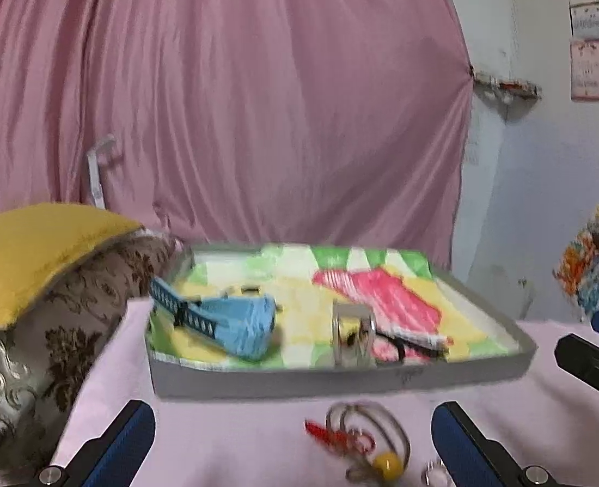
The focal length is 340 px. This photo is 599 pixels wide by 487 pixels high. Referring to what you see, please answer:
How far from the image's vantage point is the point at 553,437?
18.6 centimetres

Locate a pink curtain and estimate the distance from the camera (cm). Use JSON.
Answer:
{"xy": [217, 93], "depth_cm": 118.0}

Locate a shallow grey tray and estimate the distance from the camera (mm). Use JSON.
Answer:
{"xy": [337, 382], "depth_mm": 210}

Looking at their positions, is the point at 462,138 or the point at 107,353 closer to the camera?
the point at 107,353

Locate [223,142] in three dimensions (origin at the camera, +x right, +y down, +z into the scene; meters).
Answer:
(-0.289, -0.402, 1.246)

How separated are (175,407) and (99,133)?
136.9 cm

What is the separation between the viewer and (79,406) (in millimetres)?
169

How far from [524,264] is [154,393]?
145.1cm

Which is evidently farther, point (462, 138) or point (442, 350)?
point (462, 138)

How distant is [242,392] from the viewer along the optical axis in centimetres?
20.2

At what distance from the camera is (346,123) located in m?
1.241

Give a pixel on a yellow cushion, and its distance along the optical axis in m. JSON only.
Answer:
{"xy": [10, 256], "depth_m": 0.368}

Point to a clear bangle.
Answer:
(353,338)

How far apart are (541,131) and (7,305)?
67.51 inches

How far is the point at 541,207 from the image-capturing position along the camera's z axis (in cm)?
112.3

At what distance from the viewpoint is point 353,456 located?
0.169 meters

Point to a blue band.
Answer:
[239, 324]

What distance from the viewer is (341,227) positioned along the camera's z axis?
139.1cm

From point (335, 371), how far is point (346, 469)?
0.211 feet

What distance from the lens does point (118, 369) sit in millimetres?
211

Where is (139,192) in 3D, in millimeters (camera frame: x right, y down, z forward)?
(-655, -235, 1276)

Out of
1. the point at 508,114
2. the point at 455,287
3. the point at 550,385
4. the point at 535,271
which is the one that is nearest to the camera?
the point at 550,385
